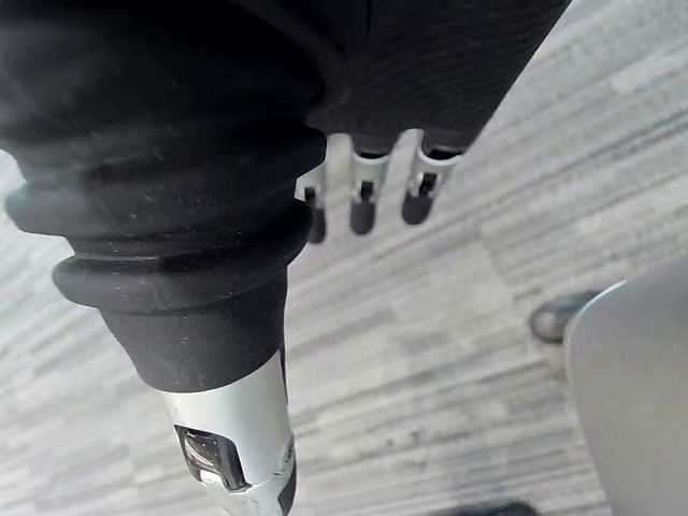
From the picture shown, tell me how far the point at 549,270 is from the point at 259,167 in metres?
0.488

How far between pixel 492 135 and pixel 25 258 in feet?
4.890

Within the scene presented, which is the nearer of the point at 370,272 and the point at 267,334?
the point at 267,334

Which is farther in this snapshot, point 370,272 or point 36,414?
point 36,414

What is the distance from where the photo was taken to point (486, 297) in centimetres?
46.7

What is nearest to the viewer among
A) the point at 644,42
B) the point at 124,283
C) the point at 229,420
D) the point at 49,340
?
the point at 124,283

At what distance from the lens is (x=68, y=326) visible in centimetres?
97.3

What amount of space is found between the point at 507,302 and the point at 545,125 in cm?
25.1

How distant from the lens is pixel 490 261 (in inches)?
18.44

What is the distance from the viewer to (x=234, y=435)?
0.075m

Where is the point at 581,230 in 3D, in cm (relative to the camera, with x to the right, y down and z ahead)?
(32.0, -5.3, 42.4)

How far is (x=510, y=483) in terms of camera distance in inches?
17.12

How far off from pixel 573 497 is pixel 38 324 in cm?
142.9

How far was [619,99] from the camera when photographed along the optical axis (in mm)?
414

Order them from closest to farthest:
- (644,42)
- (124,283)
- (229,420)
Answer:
1. (124,283)
2. (229,420)
3. (644,42)

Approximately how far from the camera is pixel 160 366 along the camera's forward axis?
6.6 cm

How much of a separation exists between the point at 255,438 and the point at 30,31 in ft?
0.285

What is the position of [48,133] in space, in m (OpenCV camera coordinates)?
(-0.035, -0.017, 0.040)

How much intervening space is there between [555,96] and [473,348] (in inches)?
14.49

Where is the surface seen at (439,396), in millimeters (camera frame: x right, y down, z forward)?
(154, 186, 484)

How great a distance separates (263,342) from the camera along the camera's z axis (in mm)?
69

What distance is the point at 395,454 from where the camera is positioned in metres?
0.505

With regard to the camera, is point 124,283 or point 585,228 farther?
point 585,228
